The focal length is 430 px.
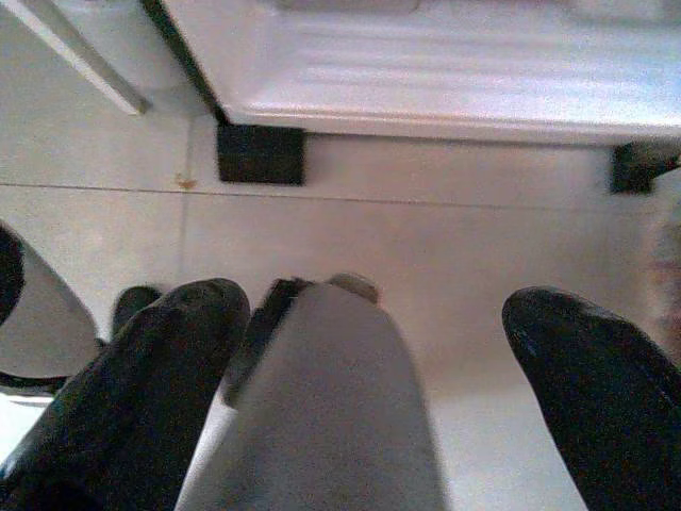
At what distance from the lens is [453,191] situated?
1.984 feet

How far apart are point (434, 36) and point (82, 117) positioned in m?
0.468

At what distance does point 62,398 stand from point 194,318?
23mm

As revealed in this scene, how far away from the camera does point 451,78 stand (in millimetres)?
511

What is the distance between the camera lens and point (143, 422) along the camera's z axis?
0.060m

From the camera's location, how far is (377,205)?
0.597 meters

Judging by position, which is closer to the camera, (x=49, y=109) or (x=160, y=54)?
(x=160, y=54)

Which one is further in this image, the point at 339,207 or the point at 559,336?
the point at 339,207

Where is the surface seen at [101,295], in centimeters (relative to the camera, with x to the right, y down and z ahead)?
(-31.9, 5.8, 56.3)

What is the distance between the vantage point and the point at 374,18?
0.494 metres

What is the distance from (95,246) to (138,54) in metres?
0.275

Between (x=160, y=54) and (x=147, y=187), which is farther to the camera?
(x=147, y=187)

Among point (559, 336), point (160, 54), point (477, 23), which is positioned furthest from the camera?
point (477, 23)

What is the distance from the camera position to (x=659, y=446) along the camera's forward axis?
2.36 inches

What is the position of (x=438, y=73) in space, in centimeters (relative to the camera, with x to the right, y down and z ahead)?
(11.5, -21.2, 51.0)

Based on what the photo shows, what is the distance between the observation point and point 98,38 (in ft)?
1.252

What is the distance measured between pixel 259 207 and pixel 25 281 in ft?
1.110

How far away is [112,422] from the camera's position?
0.057 metres

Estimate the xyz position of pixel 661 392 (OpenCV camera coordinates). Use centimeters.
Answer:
(4.6, 2.0, 6.1)

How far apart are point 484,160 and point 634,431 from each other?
58.6cm

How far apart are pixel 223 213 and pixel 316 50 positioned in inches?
9.41

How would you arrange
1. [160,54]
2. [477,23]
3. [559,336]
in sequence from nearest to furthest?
1. [559,336]
2. [160,54]
3. [477,23]

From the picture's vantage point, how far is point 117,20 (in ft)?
1.195
